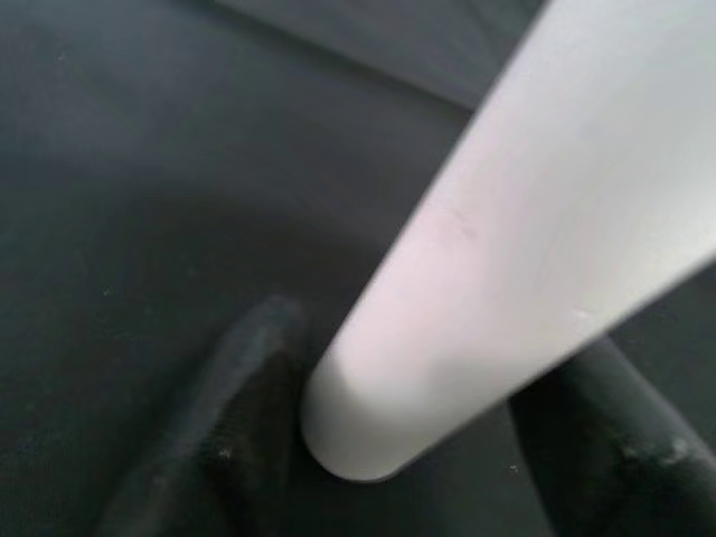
**Question:** Is the spot at pixel (55, 190) nearer the camera than the spot at pixel (214, 380), or is it the reverse?
**Answer:** spot at pixel (214, 380)

**Question:** depth of the spot at pixel (608, 126)
Use cm.
**Answer:** 5.2

**Question:** What's the spatial distance between the spot at pixel (426, 412) and the spot at pixel (54, 413) in cm?
**Answer:** 6.7

**Question:** What's the depth of the spot at pixel (601, 380) in this frame in cm?
**Answer:** 6.5

**Question:** is the spot at pixel (54, 413) further away than 20 cm from cam
Write 1 for yes and 0 for no.
**Answer:** 0

**Question:** What depth does the camera see the spot at pixel (426, 412) at in cm?
**Answer:** 7.3

**Question:** Camera distance of the spot at pixel (406, 318) in cm?
**Answer:** 6.4

